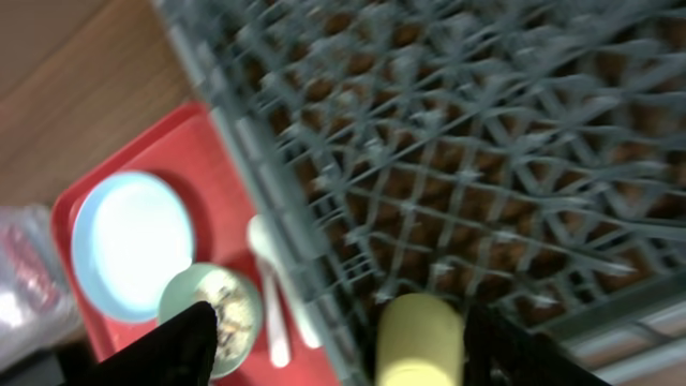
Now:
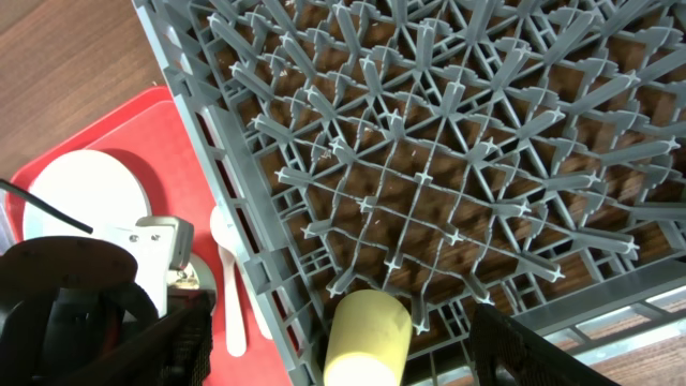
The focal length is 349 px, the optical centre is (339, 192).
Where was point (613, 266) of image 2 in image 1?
[678, 258]
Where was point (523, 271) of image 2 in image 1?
[578, 267]
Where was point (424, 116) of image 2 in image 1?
[460, 113]
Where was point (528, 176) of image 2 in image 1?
[576, 168]
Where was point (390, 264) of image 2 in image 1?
[435, 266]
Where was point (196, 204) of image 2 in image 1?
[234, 216]
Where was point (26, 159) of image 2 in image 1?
[66, 184]
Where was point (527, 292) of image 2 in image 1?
[581, 289]
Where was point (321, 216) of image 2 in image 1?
[359, 221]
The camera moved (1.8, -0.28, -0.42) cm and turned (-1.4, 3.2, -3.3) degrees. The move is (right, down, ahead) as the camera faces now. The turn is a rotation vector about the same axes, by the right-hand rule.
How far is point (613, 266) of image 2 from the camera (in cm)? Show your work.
Match in image 1: (678, 258)
Lens distortion: small
With the camera's turn undone = (678, 258) rotated by (1.4, -3.2, 3.3) degrees = (637, 264)
Parallax in x = 637 − 613 = 24 px
Pixels from centre = 637 − 339 = 298 px
Depth = (focal length × move right − pixels from centre × move ahead) ÷ parallax = (349 × 1.8 − 298 × (-0.42)) ÷ 24 = (628.2 − (-125.16)) ÷ 24 = 753.36 ÷ 24 = 31.4 cm
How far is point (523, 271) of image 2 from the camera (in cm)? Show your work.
Match in image 1: (578, 267)
Lens distortion: small
With the camera's turn undone = (578, 267) rotated by (1.4, -3.2, 3.3) degrees = (545, 268)
Parallax in x = 545 − 523 = 22 px
Pixels from centre = 545 − 339 = 206 px
Depth = (focal length × move right − pixels from centre × move ahead) ÷ parallax = (349 × 1.8 − 206 × (-0.42)) ÷ 22 = (628.2 − (-86.52)) ÷ 22 = 714.72 ÷ 22 = 32.5 cm
